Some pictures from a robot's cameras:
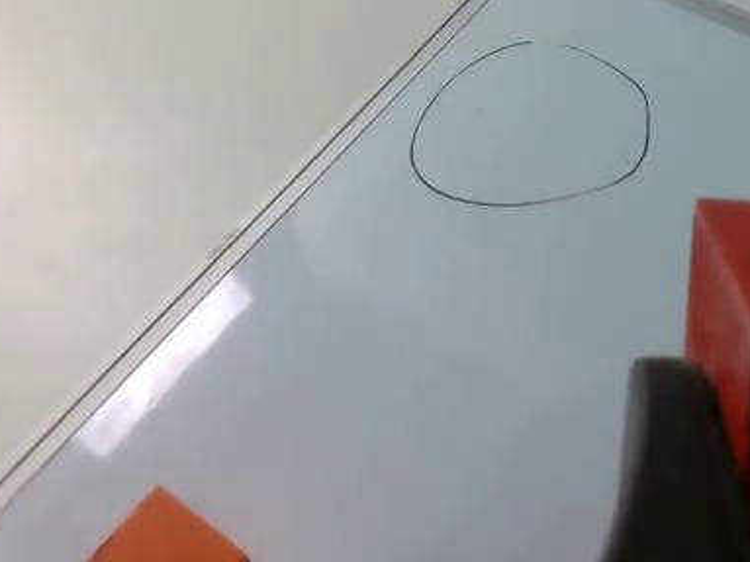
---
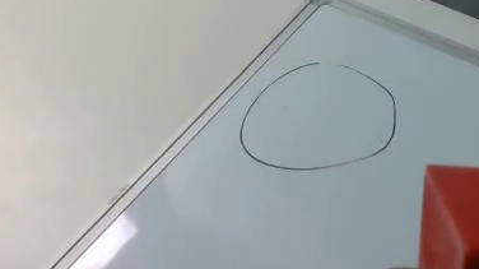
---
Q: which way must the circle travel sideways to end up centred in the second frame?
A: Left.
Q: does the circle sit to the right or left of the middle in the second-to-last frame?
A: Right.
